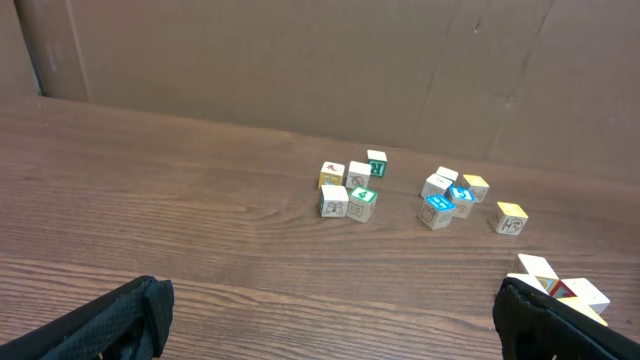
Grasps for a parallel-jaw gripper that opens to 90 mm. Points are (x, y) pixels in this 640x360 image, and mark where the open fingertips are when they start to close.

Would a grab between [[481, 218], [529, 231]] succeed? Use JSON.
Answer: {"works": true}

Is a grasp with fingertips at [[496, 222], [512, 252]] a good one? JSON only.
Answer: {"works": false, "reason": "finger_hits_object"}

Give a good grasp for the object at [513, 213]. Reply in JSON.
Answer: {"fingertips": [[482, 211], [528, 238]]}

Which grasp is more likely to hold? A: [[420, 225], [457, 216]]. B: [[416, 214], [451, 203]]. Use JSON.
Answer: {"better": "A", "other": "blocked"}

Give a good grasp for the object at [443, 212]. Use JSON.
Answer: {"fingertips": [[411, 205], [459, 230]]}

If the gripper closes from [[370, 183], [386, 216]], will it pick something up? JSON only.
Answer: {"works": false, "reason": "slips"}

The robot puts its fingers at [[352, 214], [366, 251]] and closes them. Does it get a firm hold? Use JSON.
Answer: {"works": false, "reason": "finger_hits_object"}

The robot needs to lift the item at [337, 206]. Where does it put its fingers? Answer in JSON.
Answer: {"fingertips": [[313, 203], [377, 211]]}

